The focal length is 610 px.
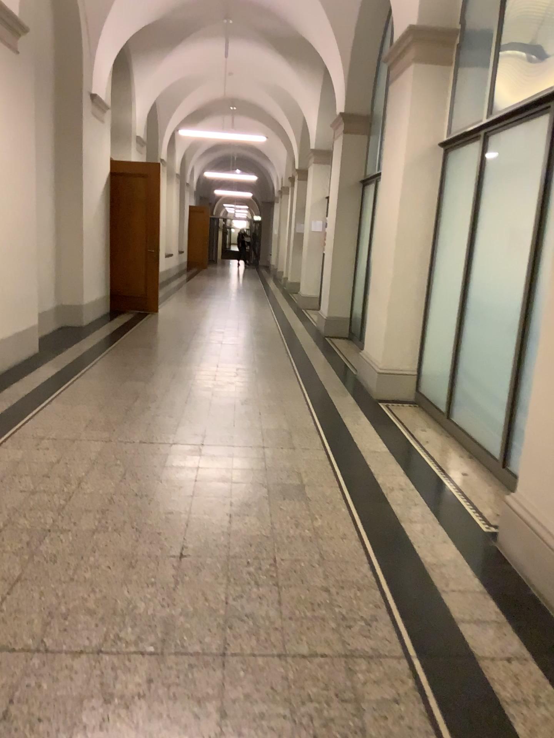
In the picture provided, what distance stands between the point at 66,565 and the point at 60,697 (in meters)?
0.74

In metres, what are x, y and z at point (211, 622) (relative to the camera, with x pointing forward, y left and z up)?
(2.16, 0.23, -0.92)

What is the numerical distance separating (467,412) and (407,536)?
174 cm

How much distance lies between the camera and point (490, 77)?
13.4 feet

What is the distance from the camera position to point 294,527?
9.59 feet

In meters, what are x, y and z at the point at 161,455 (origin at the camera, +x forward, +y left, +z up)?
(3.73, 0.70, -0.58)

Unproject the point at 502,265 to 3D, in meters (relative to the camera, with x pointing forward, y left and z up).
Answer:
(3.86, -1.43, 0.60)

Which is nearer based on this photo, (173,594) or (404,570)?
(173,594)

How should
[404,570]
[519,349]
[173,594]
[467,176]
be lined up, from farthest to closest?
1. [467,176]
2. [519,349]
3. [404,570]
4. [173,594]

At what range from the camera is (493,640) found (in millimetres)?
2154

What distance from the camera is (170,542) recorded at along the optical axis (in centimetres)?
270

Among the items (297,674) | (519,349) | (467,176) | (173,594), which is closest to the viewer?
(297,674)

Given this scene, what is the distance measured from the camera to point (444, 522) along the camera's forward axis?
3.09 m

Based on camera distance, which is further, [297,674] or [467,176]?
[467,176]

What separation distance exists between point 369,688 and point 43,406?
11.0 feet

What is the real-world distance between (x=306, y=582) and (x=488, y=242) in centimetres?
268

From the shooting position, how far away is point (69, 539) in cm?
267

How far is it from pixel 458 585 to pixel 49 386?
3662mm

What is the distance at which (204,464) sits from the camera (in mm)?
3652

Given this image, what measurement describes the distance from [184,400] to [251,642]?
2995 mm

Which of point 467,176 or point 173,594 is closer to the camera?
point 173,594

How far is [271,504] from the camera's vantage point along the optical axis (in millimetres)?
3162

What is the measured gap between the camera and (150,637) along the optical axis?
2.06m
